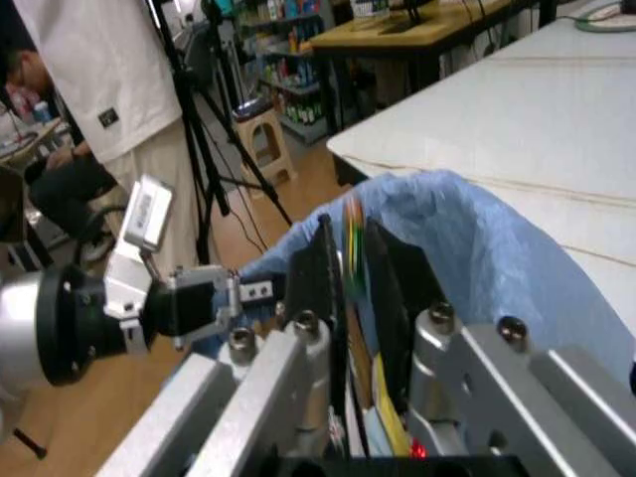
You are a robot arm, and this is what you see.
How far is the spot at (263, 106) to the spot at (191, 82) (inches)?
about 55.5 in
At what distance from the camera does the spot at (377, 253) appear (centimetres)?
about 11.9 cm
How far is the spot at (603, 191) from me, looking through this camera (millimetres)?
about 325 mm
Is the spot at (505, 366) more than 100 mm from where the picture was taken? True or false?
false
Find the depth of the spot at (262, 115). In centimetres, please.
about 245.6 cm
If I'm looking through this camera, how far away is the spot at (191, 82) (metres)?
about 1.121 m
